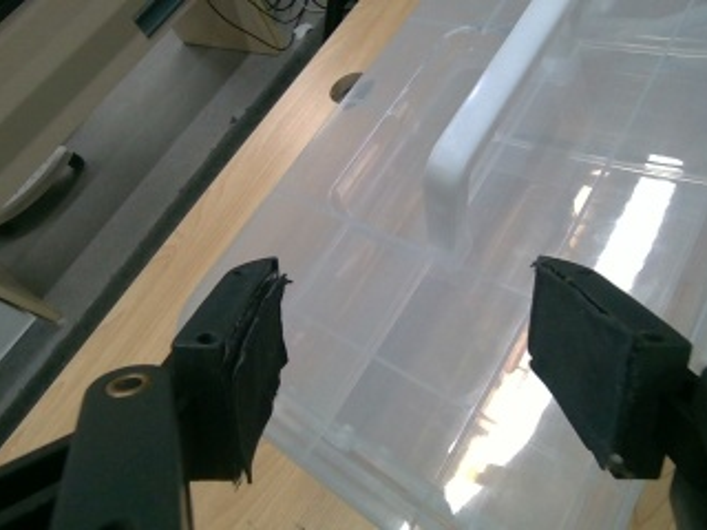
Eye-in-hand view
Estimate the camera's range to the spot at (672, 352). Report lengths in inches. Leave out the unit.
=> 2.7
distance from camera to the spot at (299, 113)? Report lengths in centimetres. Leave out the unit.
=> 54.7
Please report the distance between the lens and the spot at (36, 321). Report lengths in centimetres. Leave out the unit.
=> 135.2
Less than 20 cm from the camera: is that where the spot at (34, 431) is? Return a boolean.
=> false
